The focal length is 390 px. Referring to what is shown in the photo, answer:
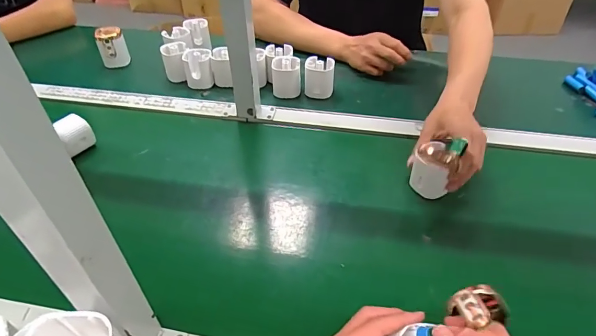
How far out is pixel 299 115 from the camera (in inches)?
28.95

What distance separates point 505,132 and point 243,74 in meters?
0.48

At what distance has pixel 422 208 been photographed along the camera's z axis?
57.5 cm

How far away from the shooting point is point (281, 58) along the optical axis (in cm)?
76.1

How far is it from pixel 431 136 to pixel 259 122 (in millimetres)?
310

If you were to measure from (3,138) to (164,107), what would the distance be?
0.57 meters

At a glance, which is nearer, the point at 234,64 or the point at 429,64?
the point at 234,64

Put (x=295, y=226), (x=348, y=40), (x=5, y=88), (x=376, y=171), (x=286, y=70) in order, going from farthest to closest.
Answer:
1. (x=348, y=40)
2. (x=286, y=70)
3. (x=376, y=171)
4. (x=295, y=226)
5. (x=5, y=88)

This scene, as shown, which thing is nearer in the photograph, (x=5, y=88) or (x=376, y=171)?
(x=5, y=88)

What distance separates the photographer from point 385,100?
2.513ft

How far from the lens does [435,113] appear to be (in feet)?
2.03

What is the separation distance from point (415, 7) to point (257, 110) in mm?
584

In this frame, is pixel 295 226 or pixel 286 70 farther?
pixel 286 70

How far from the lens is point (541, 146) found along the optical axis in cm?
69.7

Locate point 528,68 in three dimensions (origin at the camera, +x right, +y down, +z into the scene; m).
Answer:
(0.516, -0.223, 0.870)

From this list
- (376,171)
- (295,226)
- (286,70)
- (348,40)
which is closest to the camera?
(295,226)

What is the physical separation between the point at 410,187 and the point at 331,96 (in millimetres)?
271

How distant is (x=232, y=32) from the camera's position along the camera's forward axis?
0.61 metres

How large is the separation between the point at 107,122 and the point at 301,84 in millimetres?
365

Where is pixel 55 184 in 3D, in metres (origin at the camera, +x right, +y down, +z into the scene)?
(-0.154, 0.010, 0.247)

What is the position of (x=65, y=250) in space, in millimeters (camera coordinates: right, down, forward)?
(-161, 57, 268)

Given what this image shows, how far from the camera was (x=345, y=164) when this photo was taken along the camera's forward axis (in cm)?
64.7

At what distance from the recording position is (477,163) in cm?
55.7
